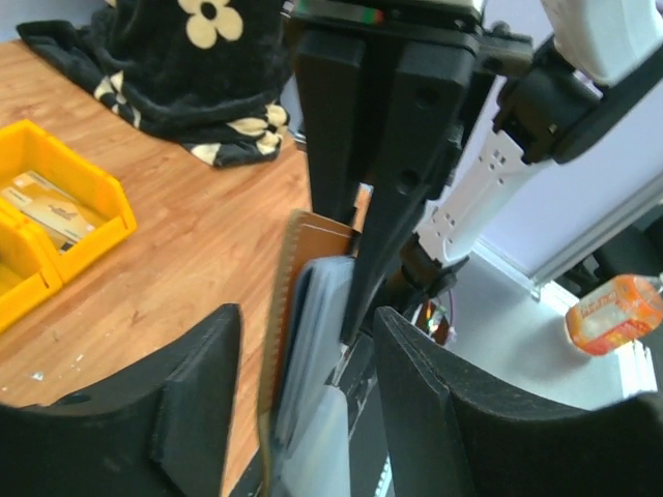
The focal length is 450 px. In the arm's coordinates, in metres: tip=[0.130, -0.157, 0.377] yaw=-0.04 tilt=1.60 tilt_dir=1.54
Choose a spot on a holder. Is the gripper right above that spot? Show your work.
Holder: pixel (298, 299)
Going straight down, the gripper lands at: (303, 308)
Gap right in the picture ≈ -0.002 m
Gap up in the picture ≈ 0.002 m
Picture right, in the arm's axes = (cos(yaw), sin(yaw)) = (cos(-0.04), sin(-0.04)) = (0.999, -0.040)
Picture up, in the arm's axes = (-sin(yaw), cos(yaw)) = (0.040, 0.999)
Move = gap right · picture right + gap up · picture up = -0.002 · (0.999, -0.040) + 0.002 · (0.040, 0.999) = (-0.002, 0.002) m
Target = tip + move = (0.130, -0.157) + (-0.002, 0.002) = (0.128, -0.155) m
Distance to move = √((-0.002)² + 0.002²) = 0.003 m
Lined up (within 0.02 m)? 0.003 < 0.02, so yes
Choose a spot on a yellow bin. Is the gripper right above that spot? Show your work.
Yellow bin: pixel (82, 249)
Going straight down, the gripper lands at: (303, 308)
Gap right in the picture ≈ -0.143 m
Gap up in the picture ≈ 0.249 m
Picture right, in the arm's axes = (cos(yaw), sin(yaw)) = (cos(-0.04), sin(-0.04)) = (0.999, -0.040)
Picture up, in the arm's axes = (-sin(yaw), cos(yaw)) = (0.040, 0.999)
Move = gap right · picture right + gap up · picture up = -0.143 · (0.999, -0.040) + 0.249 · (0.040, 0.999) = (-0.133, 0.254) m
Target = tip + move = (0.130, -0.157) + (-0.133, 0.254) = (-0.003, 0.097) m
Distance to move = √((-0.133)² + 0.254²) = 0.287 m
Lined up (within 0.02 m)? 0.287 ≥ 0.02, so no
